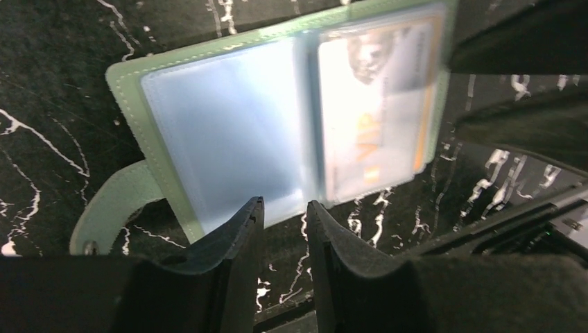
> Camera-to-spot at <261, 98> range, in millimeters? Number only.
127
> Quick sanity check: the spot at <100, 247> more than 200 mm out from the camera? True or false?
False
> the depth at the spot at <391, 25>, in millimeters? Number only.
125
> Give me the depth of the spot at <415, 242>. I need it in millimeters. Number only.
265
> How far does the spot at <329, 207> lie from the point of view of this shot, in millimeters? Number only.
174
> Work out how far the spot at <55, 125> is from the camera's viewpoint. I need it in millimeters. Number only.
109
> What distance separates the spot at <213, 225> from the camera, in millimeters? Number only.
154
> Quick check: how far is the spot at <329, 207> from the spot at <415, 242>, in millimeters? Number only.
135
